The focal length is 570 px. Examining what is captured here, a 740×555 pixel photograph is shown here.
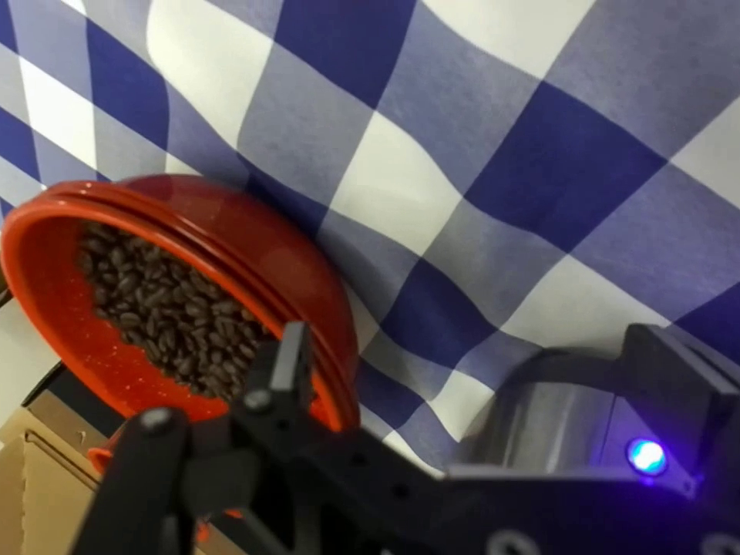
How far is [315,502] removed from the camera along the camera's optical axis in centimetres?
9.4

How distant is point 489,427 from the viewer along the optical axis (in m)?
0.216

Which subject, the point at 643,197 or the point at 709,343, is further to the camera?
the point at 709,343

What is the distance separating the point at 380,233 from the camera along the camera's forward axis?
22.4 centimetres

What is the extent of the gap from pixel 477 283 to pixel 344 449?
136 mm

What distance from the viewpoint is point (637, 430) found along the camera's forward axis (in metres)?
0.180

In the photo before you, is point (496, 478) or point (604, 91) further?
point (604, 91)

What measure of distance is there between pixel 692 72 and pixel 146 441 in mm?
148

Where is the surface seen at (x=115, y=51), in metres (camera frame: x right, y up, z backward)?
(-0.103, 0.091, -0.226)

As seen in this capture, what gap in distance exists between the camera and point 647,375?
0.488 ft

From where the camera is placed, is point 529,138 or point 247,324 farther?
point 247,324

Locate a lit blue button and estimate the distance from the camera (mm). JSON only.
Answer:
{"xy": [647, 456], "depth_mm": 174}

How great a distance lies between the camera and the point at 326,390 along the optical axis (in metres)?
0.195

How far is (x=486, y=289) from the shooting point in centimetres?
21.9

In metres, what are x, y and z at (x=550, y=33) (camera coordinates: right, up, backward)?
(0.047, 0.063, -0.148)

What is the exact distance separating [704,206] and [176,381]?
25.3cm

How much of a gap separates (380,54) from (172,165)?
0.128m

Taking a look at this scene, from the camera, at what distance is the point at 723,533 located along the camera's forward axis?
7.5 cm
